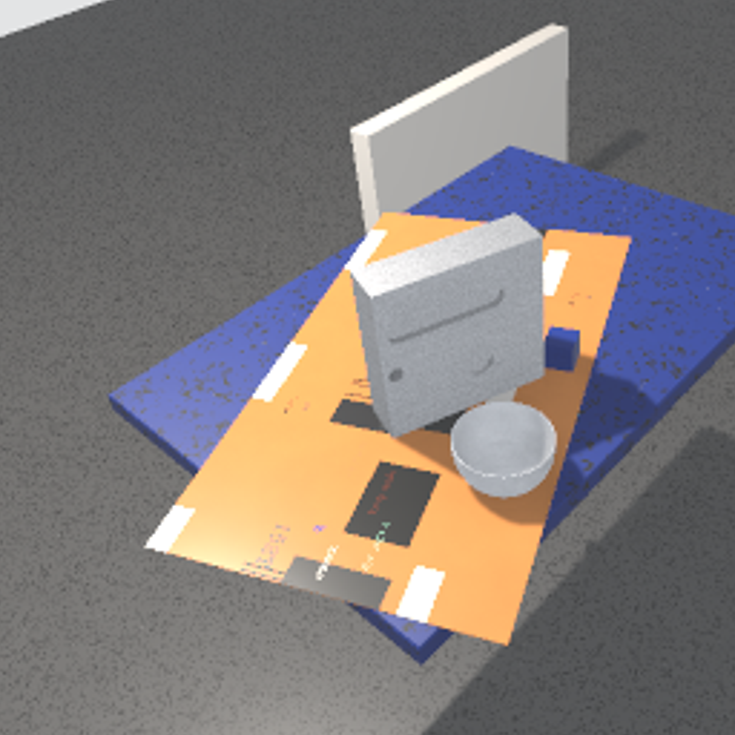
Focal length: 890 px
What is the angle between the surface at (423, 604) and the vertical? About 89°.
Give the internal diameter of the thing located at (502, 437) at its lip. About 10.5 centimeters.
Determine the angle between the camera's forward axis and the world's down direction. About 50°.
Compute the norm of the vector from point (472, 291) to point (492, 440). About 16.9 centimeters.
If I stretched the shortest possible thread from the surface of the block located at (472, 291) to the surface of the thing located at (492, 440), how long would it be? About 4.9 centimeters.
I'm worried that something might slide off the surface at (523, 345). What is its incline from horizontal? About 90°.
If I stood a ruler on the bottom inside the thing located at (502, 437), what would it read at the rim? About 4.5 centimeters.
